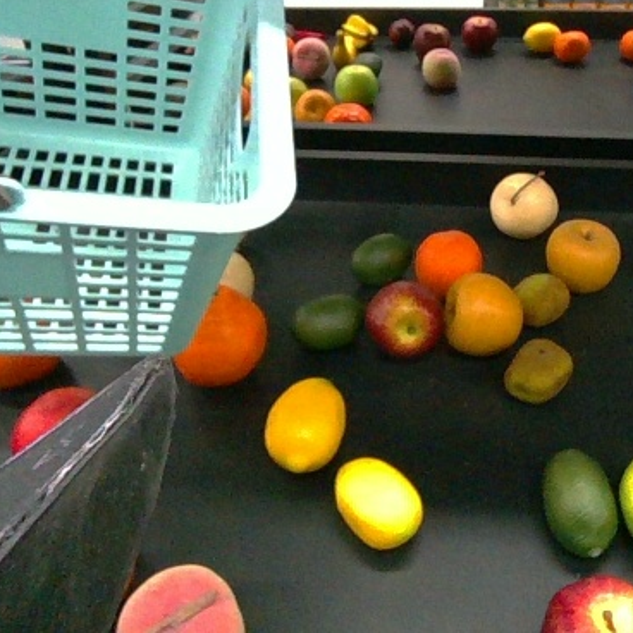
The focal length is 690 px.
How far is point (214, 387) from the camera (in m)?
0.681
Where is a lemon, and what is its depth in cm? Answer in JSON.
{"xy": [377, 501], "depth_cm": 53.0}
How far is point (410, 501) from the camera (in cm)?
53.5
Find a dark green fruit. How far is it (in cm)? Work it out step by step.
Position in the image: (580, 501)
Endpoints: (581, 451), (581, 558)
Span in pixels = 558 - 451 = 107 px
Actual span ≈ 8.0 cm
Depth = focal length · actual span / span in pixels = 690 · 8.0 / 107 = 51.6 cm
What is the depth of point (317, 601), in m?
0.503
